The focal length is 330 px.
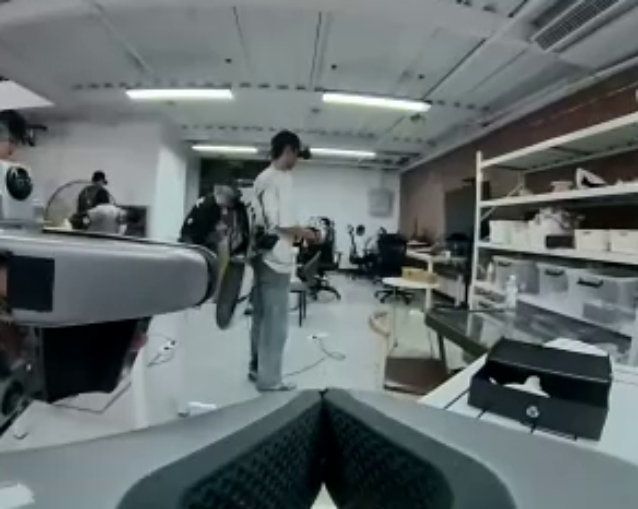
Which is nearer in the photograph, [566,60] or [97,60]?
[566,60]

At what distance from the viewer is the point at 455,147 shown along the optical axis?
16.621 ft

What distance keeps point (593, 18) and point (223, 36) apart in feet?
10.266

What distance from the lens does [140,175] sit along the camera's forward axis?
471.6 centimetres

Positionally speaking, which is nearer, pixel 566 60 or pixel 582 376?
pixel 582 376

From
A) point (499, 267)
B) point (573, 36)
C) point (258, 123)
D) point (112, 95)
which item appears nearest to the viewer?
point (573, 36)

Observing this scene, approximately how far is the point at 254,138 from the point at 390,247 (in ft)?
9.872

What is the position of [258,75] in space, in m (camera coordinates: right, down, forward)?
(-0.739, -2.155, 3.598)

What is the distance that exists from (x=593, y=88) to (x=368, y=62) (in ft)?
7.605

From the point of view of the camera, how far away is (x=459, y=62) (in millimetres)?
2987

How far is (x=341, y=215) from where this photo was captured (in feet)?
18.862

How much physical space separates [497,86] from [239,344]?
4143mm

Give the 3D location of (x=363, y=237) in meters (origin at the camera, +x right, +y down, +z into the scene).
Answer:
(0.800, -0.305, 5.830)

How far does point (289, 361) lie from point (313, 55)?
303.6 cm

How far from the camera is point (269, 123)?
17.427 feet

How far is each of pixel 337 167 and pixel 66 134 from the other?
467.1 centimetres

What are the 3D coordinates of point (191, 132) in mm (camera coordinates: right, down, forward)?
(-2241, -2098, 5276)

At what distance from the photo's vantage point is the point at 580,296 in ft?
5.933

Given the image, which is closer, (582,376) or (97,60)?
(582,376)

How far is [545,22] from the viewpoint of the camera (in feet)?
6.670

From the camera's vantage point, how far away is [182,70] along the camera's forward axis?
341.7 cm

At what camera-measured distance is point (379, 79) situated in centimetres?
361.6

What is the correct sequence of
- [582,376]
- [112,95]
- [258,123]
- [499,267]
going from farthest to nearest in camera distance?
[258,123] → [112,95] → [499,267] → [582,376]
